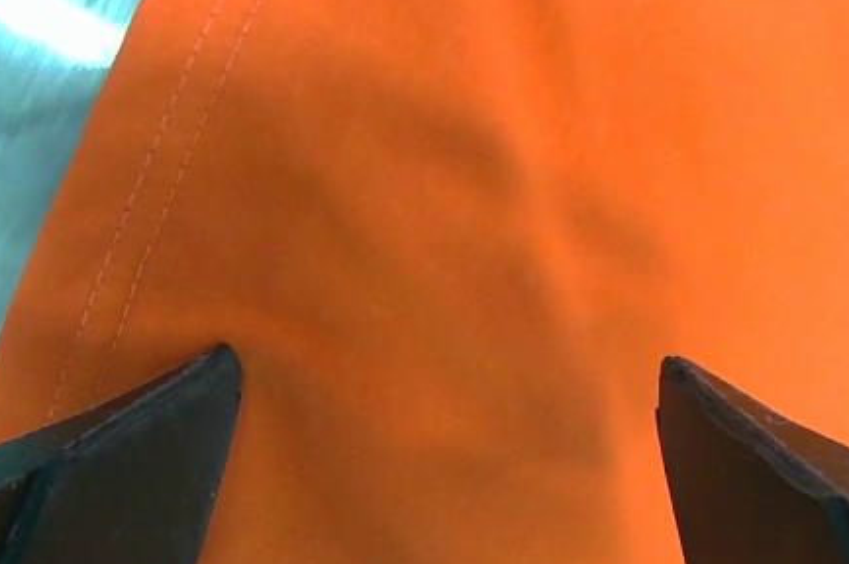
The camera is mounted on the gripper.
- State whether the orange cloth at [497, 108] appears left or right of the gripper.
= right
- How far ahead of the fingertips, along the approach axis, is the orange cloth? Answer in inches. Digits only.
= 1.9
